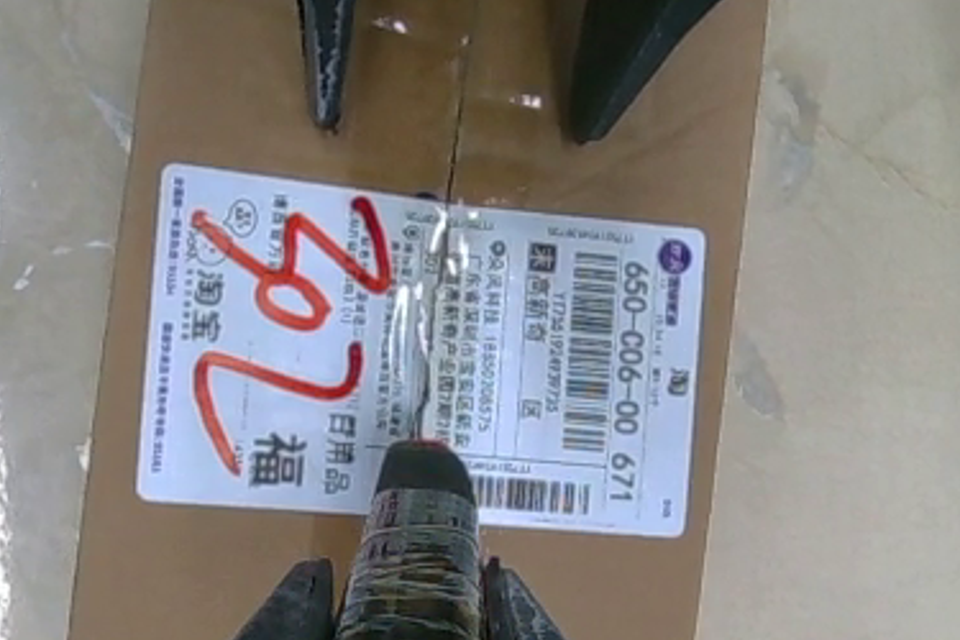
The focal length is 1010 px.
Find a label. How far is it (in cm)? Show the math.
Pixel: (331, 323)
Endpoints: (149, 332), (695, 374)
Span in the image = sqrt((695 - 149)^2 + (374 - 332)^2) = 548 px
Physical span ≈ 12.8 cm
Depth = focal length * physical span / span in the image = 1010 * 12.8 / 548 = 23.6 cm
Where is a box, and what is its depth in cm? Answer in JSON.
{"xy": [456, 93], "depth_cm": 23.2}
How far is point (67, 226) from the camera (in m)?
0.307
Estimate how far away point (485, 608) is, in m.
0.134
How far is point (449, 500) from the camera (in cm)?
16.0
